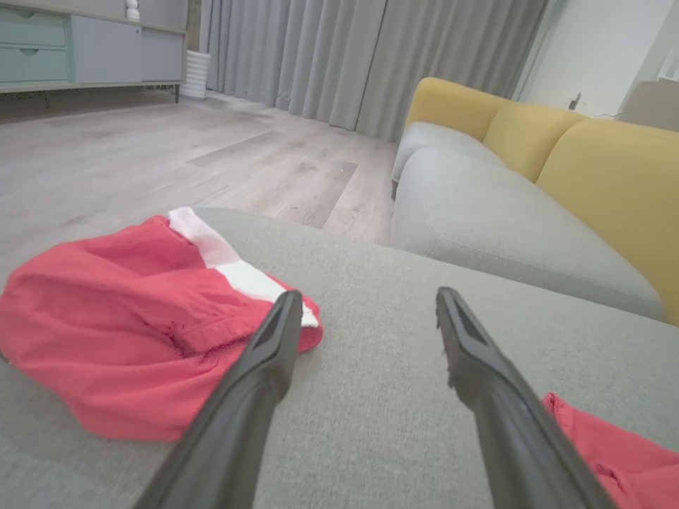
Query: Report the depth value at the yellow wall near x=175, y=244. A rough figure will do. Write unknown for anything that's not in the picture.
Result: unknown
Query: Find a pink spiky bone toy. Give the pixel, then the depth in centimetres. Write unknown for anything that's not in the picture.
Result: unknown
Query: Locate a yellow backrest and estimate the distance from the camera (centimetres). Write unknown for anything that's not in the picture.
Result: x=657, y=199, 82 cm
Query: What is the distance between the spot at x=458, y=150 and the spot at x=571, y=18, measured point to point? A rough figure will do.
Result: 179 cm
